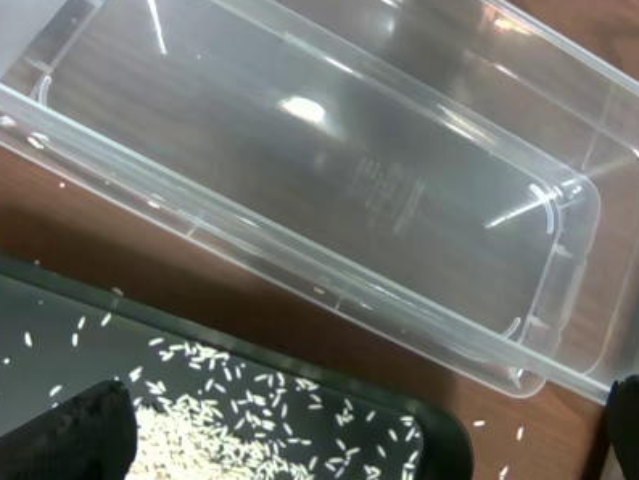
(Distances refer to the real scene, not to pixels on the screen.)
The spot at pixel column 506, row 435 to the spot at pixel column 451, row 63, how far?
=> 20.4 centimetres.
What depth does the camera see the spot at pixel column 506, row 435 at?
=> 27.9 centimetres.
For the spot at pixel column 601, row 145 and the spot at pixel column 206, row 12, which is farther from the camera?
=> The spot at pixel column 206, row 12.
